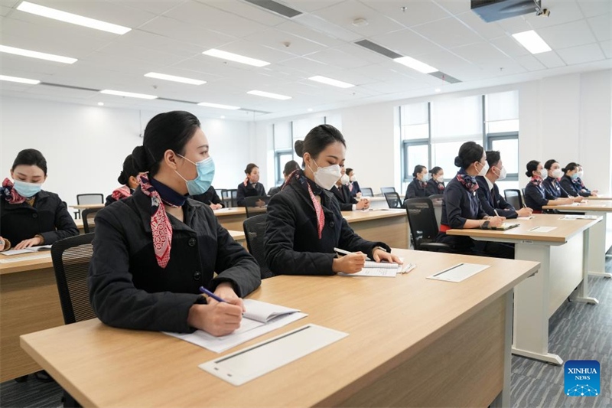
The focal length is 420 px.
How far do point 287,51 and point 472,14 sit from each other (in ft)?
8.24

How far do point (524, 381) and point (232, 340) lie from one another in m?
2.16

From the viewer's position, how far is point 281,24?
196 inches

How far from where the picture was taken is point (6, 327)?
84.9 inches

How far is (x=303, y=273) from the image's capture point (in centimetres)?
169

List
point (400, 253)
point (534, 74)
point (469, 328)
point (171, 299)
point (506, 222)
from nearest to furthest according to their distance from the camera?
point (171, 299)
point (469, 328)
point (400, 253)
point (506, 222)
point (534, 74)

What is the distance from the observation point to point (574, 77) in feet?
25.8

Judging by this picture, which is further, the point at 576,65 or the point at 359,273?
the point at 576,65

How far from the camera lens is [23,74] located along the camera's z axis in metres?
6.96

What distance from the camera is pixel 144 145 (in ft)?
4.42

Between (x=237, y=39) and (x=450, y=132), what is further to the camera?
(x=450, y=132)

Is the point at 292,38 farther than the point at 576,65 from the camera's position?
No

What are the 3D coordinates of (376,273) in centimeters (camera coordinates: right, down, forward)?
(28, 28, 167)

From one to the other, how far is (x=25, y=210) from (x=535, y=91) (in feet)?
29.0

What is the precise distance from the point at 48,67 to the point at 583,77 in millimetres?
9342

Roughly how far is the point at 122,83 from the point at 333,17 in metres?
4.62

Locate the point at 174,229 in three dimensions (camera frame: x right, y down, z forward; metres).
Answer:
(-0.41, 0.08, 1.31)

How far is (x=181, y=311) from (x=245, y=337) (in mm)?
174

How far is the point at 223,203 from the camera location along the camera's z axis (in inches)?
328

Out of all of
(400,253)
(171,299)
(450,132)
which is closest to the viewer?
(171,299)

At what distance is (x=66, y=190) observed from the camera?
30.9 feet

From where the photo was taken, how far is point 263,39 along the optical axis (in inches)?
216

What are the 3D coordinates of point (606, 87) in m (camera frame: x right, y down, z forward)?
(5.49, -2.13, 7.65)
